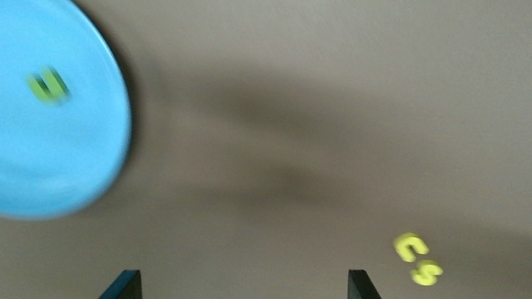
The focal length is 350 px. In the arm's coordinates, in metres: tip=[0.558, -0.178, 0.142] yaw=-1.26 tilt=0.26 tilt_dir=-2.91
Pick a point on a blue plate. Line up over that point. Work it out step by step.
Blue plate: at (53, 110)
Spot straight below the gripper: (258, 157)
Error right in the picture ≈ -0.168 m
Error up in the picture ≈ 0.048 m
Picture right, in the arm's axes = (cos(yaw), sin(yaw)) = (cos(-1.26), sin(-1.26)) = (0.306, -0.952)
Picture up, in the arm's axes = (-sin(yaw), cos(yaw)) = (0.952, 0.306)
Move = error right * picture right + error up * picture up = -0.168 * (0.306, -0.952) + 0.048 * (0.952, 0.306) = (-0.006, 0.175) m
New position = tip + move = (0.558, -0.178) + (-0.006, 0.175) = (0.552, -0.003) m
Distance to move = sqrt((-0.006)^2 + 0.175^2) = 0.175 m
Lined up already (within 0.02 m)? 0.175 >= 0.02, so no
